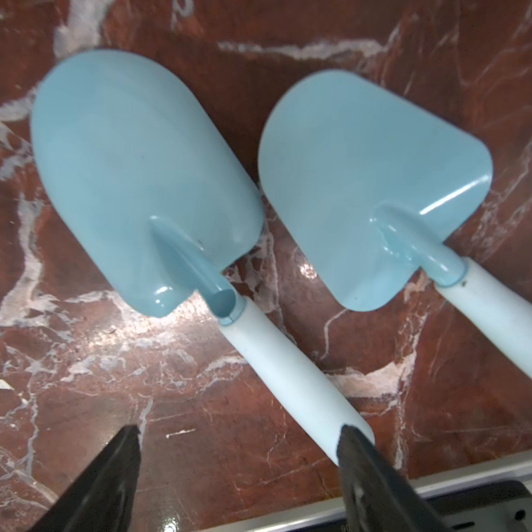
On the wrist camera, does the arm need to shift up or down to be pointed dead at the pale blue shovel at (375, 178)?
Up
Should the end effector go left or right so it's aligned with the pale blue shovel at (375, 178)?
Right
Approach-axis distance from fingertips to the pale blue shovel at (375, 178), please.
52 mm
